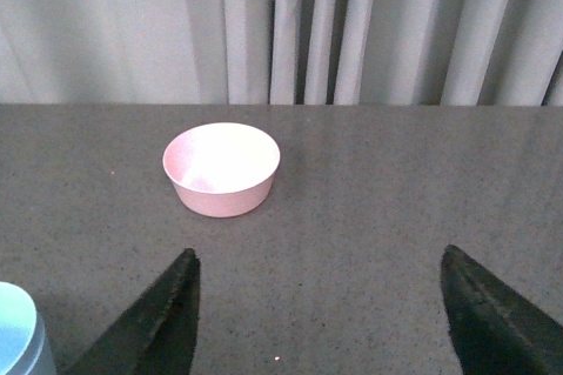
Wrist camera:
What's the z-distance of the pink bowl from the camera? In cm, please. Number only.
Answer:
53.8
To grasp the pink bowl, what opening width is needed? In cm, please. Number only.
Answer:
11.4
